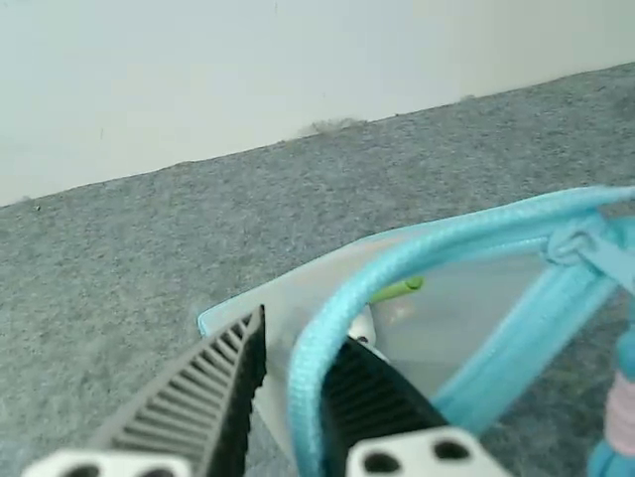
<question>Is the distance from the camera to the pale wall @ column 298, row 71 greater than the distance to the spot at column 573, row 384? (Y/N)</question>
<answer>Y</answer>
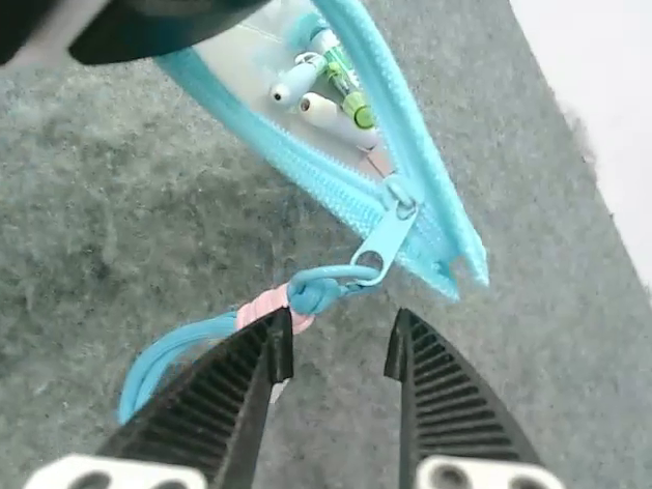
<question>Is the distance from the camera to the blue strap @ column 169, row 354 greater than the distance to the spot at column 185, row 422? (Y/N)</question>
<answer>Y</answer>
